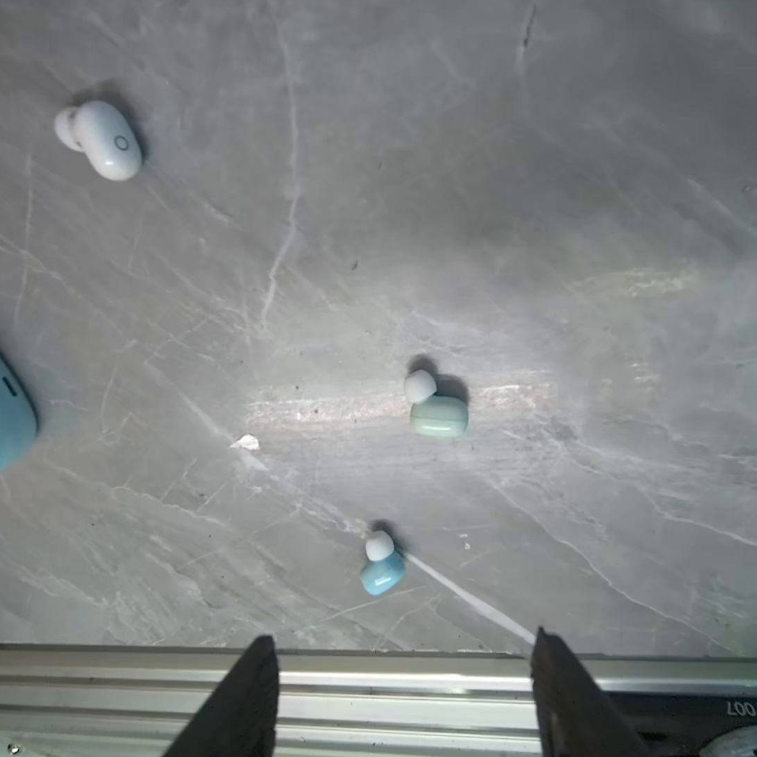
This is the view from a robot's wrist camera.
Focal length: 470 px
Question: Would pulling the white bud @ 104,142 toward the blue bud @ 381,569 mean dragging it to the right in the image?
Answer: Yes.

Question: Viewed upside down, would the mint bud @ 437,410 look higher in the photo than the blue bud @ 381,569?
Answer: No.

Question: If you rotated this photo by 180 degrees, would the white bud @ 104,142 be the higher of the two, compared with the mint bud @ 437,410?
Answer: No.

Question: If you faced the camera, which of your ears, left or right, would be farther from the white bud @ 104,142?
Answer: Left.

